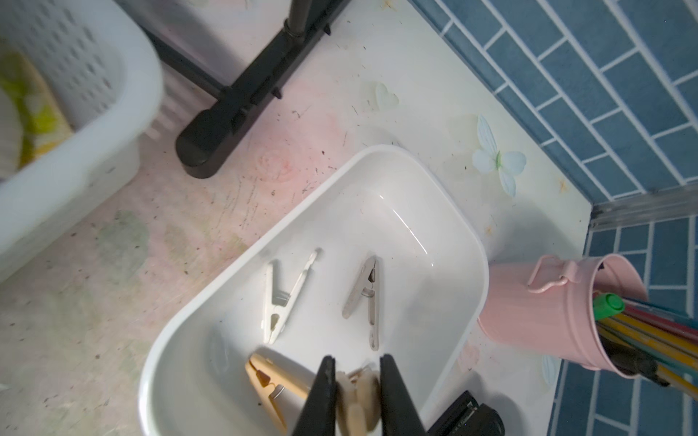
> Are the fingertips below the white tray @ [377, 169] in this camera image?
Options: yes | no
yes
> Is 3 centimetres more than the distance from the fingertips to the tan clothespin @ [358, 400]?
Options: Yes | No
Yes
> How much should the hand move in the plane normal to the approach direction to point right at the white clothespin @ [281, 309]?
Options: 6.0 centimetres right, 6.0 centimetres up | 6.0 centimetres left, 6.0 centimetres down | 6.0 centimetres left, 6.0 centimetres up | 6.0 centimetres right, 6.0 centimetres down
6.0 centimetres left, 6.0 centimetres down
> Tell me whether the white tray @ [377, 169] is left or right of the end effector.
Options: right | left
right
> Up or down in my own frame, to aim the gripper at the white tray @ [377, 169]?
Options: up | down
up
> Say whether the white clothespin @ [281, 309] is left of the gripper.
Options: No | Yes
Yes
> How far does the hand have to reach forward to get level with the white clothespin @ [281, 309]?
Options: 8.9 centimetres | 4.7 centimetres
8.9 centimetres
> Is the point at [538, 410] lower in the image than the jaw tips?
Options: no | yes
yes
